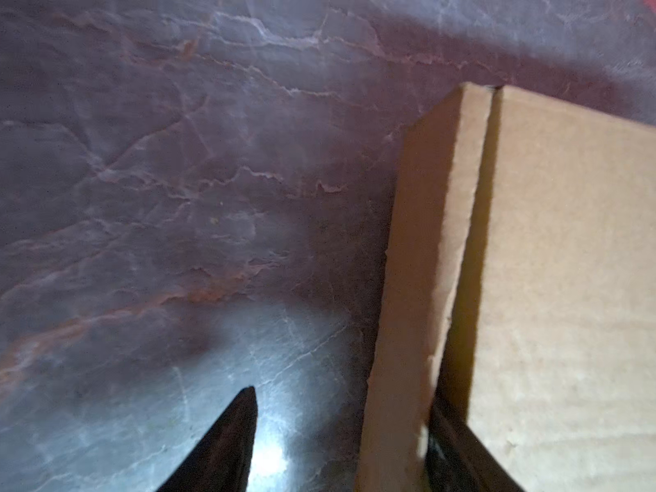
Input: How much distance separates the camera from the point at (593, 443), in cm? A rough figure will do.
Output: 10 cm
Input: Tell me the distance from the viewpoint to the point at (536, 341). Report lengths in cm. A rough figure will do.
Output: 9 cm
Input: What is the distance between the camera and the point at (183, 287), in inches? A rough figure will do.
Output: 4 in
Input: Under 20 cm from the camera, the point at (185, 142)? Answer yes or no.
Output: yes
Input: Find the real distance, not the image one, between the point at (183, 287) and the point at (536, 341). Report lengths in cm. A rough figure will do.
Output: 13 cm
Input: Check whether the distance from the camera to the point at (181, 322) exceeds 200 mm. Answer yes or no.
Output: no
